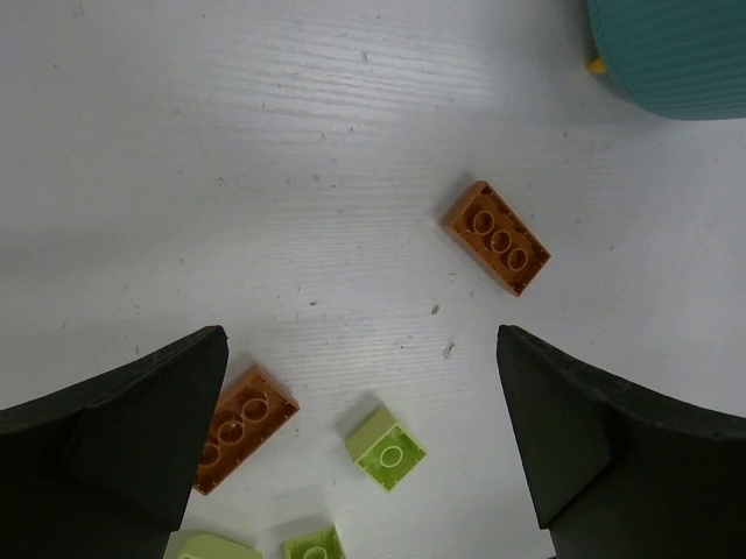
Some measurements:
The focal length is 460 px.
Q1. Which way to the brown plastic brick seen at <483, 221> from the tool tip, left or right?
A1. Right.

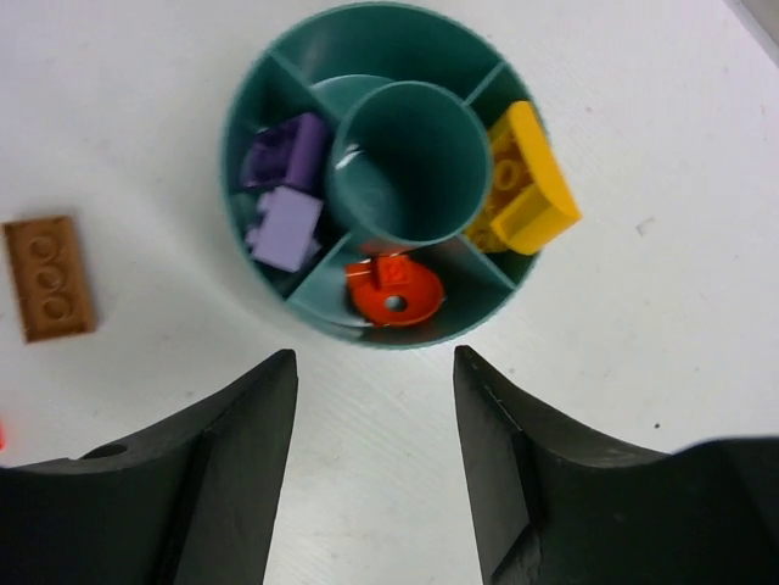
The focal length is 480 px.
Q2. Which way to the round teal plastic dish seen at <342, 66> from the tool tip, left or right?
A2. Left.

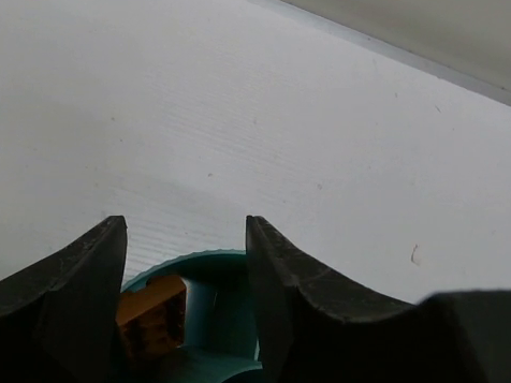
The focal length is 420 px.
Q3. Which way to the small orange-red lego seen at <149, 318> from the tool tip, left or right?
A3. Left.

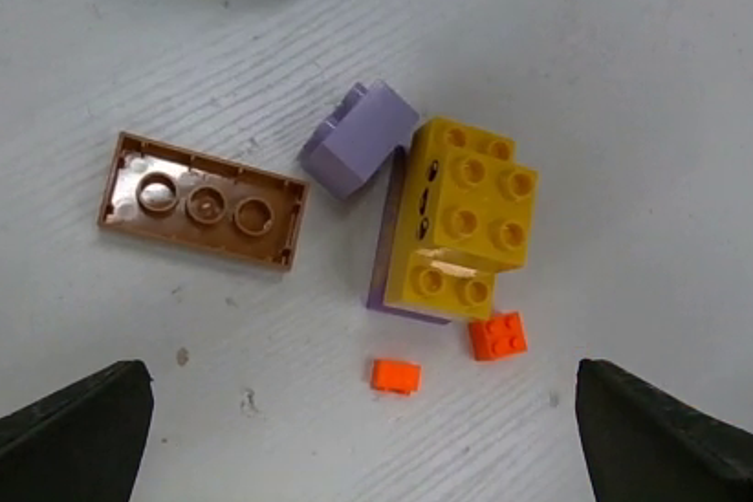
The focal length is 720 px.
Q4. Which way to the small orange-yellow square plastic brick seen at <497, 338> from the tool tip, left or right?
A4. Right.

